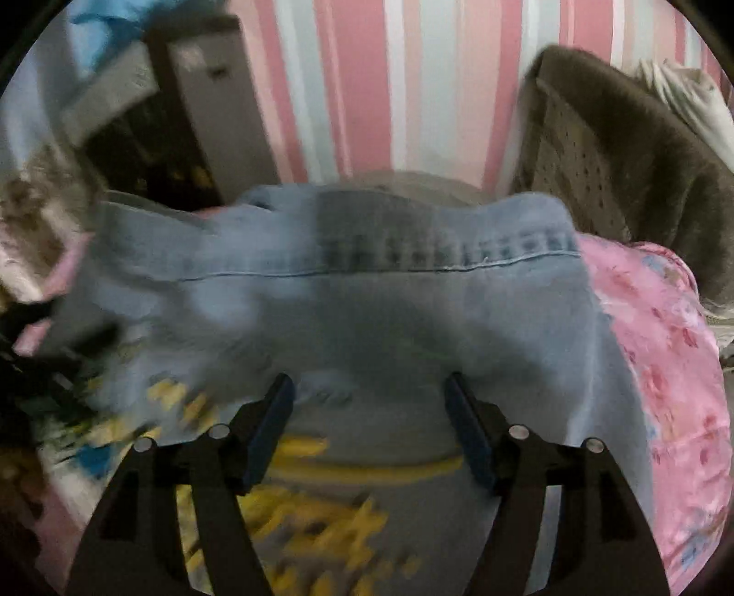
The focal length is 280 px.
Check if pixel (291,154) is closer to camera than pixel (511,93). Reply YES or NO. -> NO
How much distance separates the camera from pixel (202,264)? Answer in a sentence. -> As far as I can tell, pixel (202,264) is 0.171 metres from the camera.
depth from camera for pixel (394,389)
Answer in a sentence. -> In camera coordinates, pixel (394,389) has a depth of 0.118 metres.
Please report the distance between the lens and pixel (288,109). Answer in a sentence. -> In camera coordinates, pixel (288,109) has a depth of 0.567 metres.
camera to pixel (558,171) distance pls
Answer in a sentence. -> The range from the camera to pixel (558,171) is 0.403 metres.
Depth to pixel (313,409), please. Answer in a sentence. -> In this image, the depth of pixel (313,409) is roughly 0.114 metres.
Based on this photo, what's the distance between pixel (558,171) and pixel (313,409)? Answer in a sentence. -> distance from pixel (558,171) to pixel (313,409) is roughly 0.564 metres
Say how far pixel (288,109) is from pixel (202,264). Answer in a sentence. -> As the crow flies, pixel (288,109) to pixel (202,264) is 0.609 metres.
